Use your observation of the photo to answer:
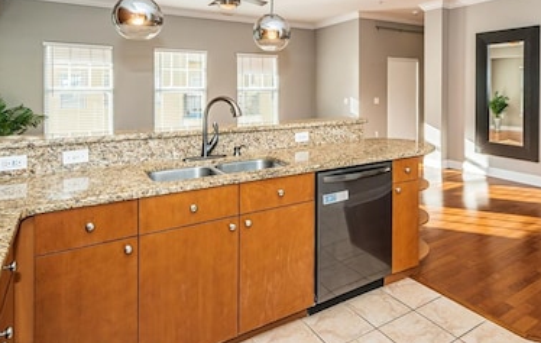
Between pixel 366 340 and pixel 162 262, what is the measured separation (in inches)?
46.0

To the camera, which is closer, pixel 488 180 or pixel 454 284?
pixel 454 284

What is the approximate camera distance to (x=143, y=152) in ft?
8.24

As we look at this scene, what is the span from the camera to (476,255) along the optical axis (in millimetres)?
3128

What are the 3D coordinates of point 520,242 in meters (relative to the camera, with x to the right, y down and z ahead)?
(2.18, 0.61, 3.30)

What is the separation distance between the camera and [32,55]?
5.86 meters

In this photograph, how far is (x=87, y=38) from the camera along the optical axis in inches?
241

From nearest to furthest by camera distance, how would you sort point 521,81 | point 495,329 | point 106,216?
point 106,216, point 495,329, point 521,81

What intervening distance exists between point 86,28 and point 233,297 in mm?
5434

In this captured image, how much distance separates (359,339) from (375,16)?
609cm

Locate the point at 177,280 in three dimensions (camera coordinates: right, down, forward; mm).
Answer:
(-418, 492, 2017)

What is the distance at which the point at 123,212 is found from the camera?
1856 mm

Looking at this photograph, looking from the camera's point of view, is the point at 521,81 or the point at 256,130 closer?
the point at 256,130

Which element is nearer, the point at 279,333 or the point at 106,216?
the point at 106,216

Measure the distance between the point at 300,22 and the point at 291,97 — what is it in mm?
1519

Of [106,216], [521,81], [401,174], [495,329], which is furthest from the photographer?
[521,81]

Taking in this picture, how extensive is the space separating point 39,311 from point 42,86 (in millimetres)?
5096

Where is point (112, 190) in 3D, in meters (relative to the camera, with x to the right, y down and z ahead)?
(-0.67, 0.07, 1.87)

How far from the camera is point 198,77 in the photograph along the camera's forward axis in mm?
7000

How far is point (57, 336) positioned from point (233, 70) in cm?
595

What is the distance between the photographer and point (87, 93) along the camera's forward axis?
6.28 meters

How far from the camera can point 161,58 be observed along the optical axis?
21.9ft

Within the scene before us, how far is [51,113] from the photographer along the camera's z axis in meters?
6.13
